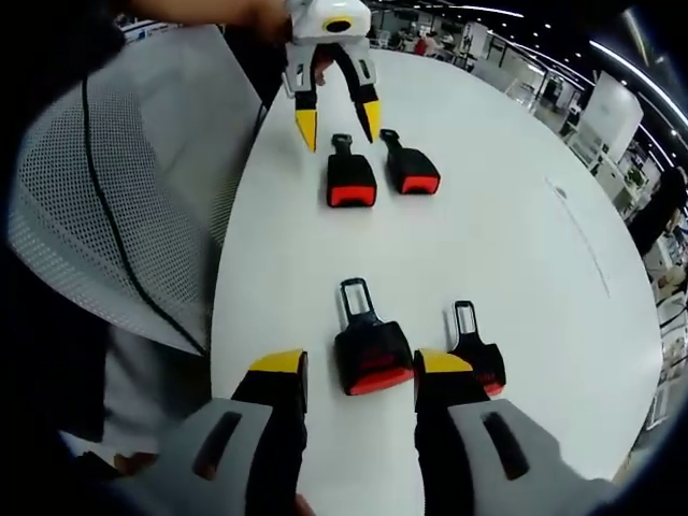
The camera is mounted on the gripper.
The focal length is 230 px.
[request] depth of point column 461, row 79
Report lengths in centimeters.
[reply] Approximately 70.3 cm
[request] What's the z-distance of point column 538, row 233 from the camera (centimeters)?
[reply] Approximately 26.9 cm
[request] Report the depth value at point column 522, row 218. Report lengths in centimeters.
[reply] Approximately 28.0 cm
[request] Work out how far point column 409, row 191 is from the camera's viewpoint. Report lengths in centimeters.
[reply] Approximately 25.8 cm
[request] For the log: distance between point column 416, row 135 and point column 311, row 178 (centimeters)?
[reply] Approximately 22.0 cm
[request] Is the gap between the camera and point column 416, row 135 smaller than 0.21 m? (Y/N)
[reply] N
